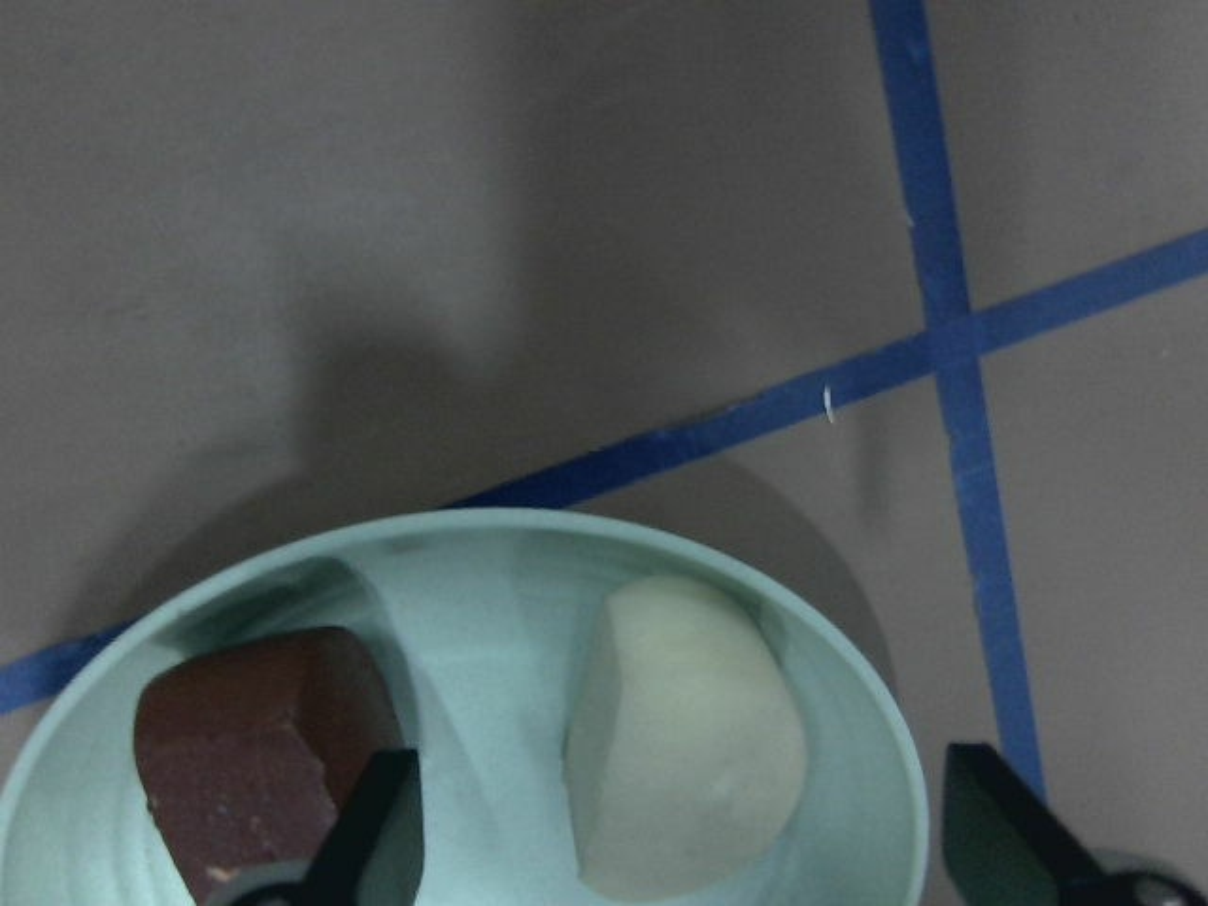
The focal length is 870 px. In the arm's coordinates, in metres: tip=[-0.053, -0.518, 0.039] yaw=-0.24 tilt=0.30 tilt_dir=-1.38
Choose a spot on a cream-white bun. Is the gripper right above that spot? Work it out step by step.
Cream-white bun: at (682, 727)
Where the gripper would land: (676, 769)
Gap right in the image: about 0.001 m
Gap up in the image: about 0.009 m
Image right, in the arm's axes = (cos(yaw), sin(yaw)) = (cos(-0.24), sin(-0.24)) = (0.971, -0.238)
Image up, in the arm's axes = (-sin(yaw), cos(yaw)) = (0.238, 0.971)
Move = gap right * image right + gap up * image up = 0.001 * (0.971, -0.238) + 0.009 * (0.238, 0.971) = (0.003, 0.009) m
Target = tip + move = (-0.053, -0.518) + (0.003, 0.009) = (-0.050, -0.509) m
Length of the move = sqrt(0.003^2 + 0.009^2) = 0.009 m
Lined up (within 0.02 m)? 0.009 < 0.02, so yes
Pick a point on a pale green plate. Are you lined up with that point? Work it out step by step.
Pale green plate: at (489, 587)
Where the gripper would land: (676, 769)
Gap right in the image: about -0.033 m
Gap up in the image: about 0.021 m
Image right, in the arm's axes = (cos(yaw), sin(yaw)) = (cos(-0.24), sin(-0.24)) = (0.971, -0.238)
Image up, in the arm's axes = (-sin(yaw), cos(yaw)) = (0.238, 0.971)
Move = gap right * image right + gap up * image up = -0.033 * (0.971, -0.238) + 0.021 * (0.238, 0.971) = (-0.027, 0.028) m
Target = tip + move = (-0.053, -0.518) + (-0.027, 0.028) = (-0.080, -0.490) m
Length of the move = sqrt((-0.027)^2 + 0.028^2) = 0.039 m
Lined up (within 0.02 m)? 0.039 >= 0.02, so no
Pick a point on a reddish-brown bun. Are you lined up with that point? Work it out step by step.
Reddish-brown bun: at (263, 755)
Where the gripper would land: (676, 769)
Gap right in the image: about -0.071 m
Gap up in the image: about 0.013 m
Image right, in the arm's axes = (cos(yaw), sin(yaw)) = (cos(-0.24), sin(-0.24)) = (0.971, -0.238)
Image up, in the arm's axes = (-sin(yaw), cos(yaw)) = (0.238, 0.971)
Move = gap right * image right + gap up * image up = -0.071 * (0.971, -0.238) + 0.013 * (0.238, 0.971) = (-0.066, 0.030) m
Target = tip + move = (-0.053, -0.518) + (-0.066, 0.030) = (-0.119, -0.488) m
Length of the move = sqrt((-0.066)^2 + 0.030^2) = 0.072 m
Lined up (within 0.02 m)? 0.072 >= 0.02, so no
